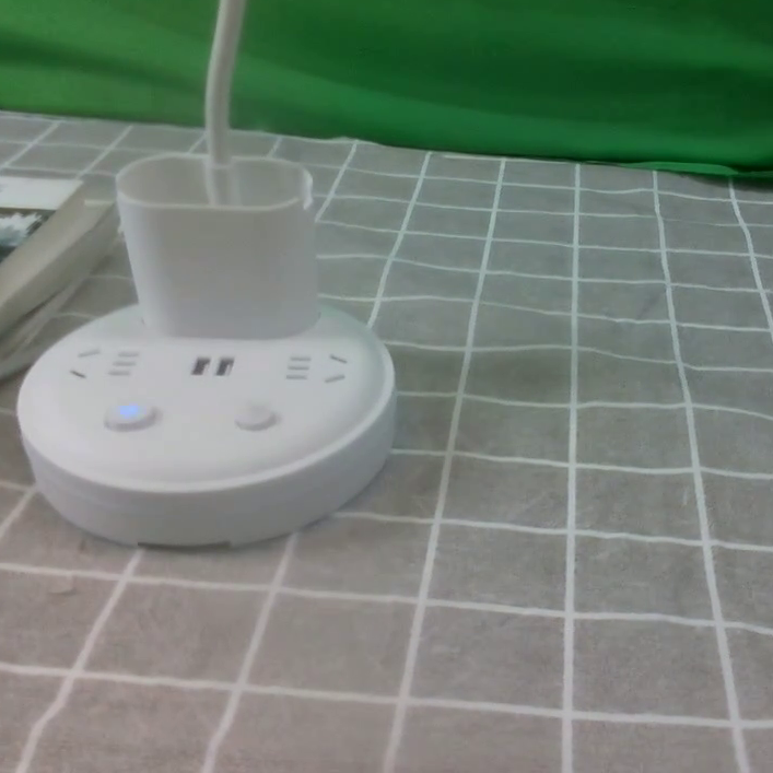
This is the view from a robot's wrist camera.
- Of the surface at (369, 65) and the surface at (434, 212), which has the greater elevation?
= surface at (369, 65)
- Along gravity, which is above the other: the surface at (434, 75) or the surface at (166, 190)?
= surface at (166, 190)
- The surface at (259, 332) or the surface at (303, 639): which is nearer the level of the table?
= surface at (303, 639)
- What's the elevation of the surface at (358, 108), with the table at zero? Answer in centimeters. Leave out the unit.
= 1.9
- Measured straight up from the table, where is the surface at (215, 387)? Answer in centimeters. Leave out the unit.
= 2.9
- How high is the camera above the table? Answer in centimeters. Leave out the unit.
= 24.5
